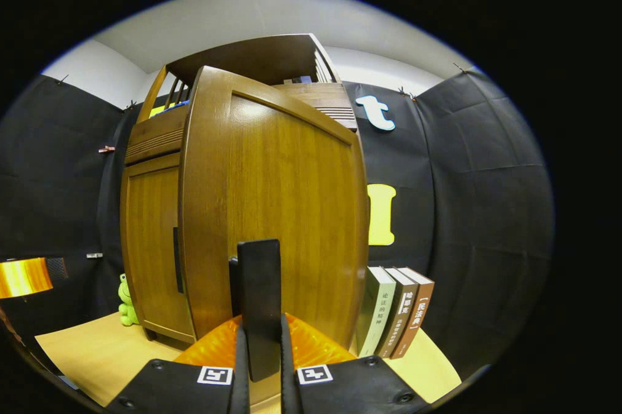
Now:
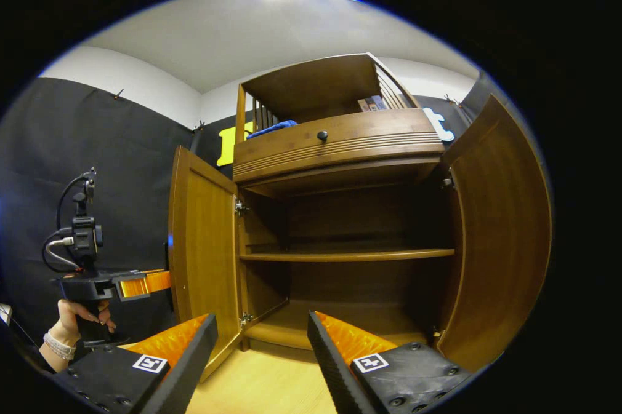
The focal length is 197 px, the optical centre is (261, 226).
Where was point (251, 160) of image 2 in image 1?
[142, 141]
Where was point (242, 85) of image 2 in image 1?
[166, 65]
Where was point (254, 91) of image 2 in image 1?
[178, 72]
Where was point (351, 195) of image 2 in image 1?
hidden
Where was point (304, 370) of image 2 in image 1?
hidden
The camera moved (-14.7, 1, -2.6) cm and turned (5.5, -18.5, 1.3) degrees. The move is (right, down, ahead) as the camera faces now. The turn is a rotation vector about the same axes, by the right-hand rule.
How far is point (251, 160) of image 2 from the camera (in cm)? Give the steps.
Match in image 1: (142, 141)
Lens distortion: too large to triangulate
Depth by eye ≈ 54.5 cm
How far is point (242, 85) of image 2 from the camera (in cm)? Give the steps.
Match in image 1: (166, 65)
Lens distortion: too large to triangulate
Depth by eye ≈ 68.0 cm
